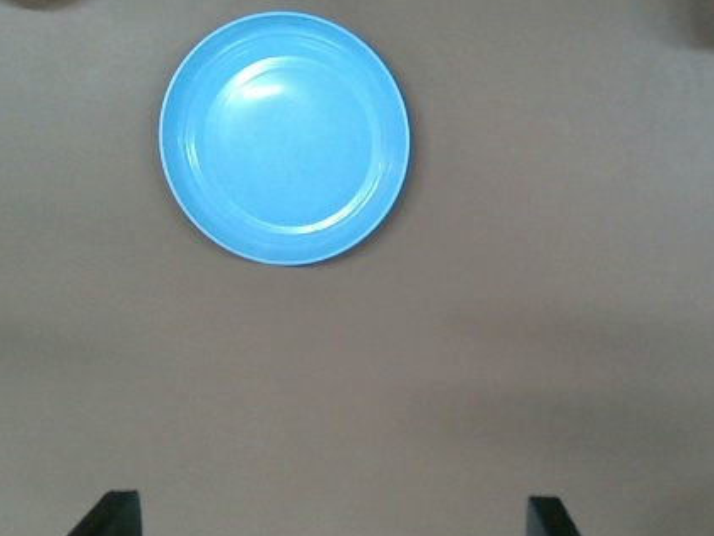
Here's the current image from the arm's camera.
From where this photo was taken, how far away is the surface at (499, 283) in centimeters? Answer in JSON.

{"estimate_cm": 56.6}

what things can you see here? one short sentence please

there's a plate on a plain surface, with two dark gripper tips at the bottom edge.

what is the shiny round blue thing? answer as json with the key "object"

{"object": "plate"}

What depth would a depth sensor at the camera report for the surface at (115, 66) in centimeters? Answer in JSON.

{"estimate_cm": 53.9}

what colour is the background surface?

greyish brown

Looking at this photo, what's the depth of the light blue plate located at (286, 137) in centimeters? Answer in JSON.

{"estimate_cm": 54.1}

